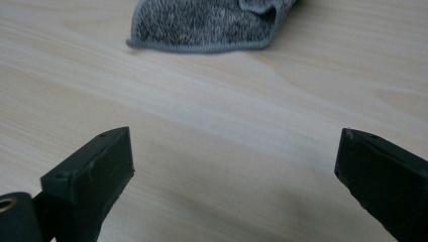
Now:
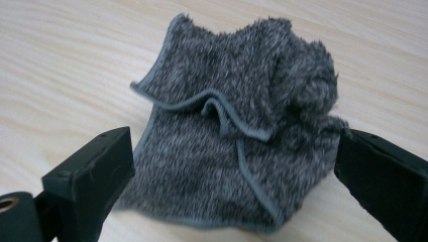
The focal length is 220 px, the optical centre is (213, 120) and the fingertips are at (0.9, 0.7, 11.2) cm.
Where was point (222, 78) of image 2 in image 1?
out of view
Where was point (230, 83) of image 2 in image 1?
out of view
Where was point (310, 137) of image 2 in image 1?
out of view
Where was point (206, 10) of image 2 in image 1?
out of view
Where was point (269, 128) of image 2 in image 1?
out of view
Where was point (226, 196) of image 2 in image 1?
[230, 19]
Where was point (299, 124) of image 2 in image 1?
out of view
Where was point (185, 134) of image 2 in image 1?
out of view
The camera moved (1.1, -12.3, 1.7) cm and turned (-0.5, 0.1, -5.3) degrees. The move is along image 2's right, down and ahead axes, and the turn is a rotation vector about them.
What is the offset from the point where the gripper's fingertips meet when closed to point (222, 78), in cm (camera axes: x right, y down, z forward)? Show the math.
Same point in image 1: out of view, so can't triangulate
Depth ≈ 16.1 cm
Right of the camera = (x - centre x) × depth / focal length = (222 - 213) × 16.1 / 220 = 0.7 cm
Down from the camera = (y - centre y) × depth / focal length = (78 - 120) × 16.1 / 220 = -3.1 cm
Offset = (right, down, depth) - fingertips = (0.7, -3.1, 16.1) - (0.9, 0.7, 11.2) = (-0.2, -3.8, 4.9) cm
Between the fingers? no
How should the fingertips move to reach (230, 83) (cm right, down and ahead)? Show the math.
Same point in image 1: out of view, so can't triangulate
Depth ≈ 15.9 cm
Right of the camera = (x - centre x) × depth / focal length = (230 - 213) × 15.9 / 220 = 1.2 cm
Down from the camera = (y - centre y) × depth / focal length = (83 - 120) × 15.9 / 220 = -2.7 cm
Offset = (right, down, depth) - fingertips = (1.2, -2.7, 15.9) - (0.9, 0.7, 11.2) = (0.3, -3.4, 4.7) cm
Between the fingers? no
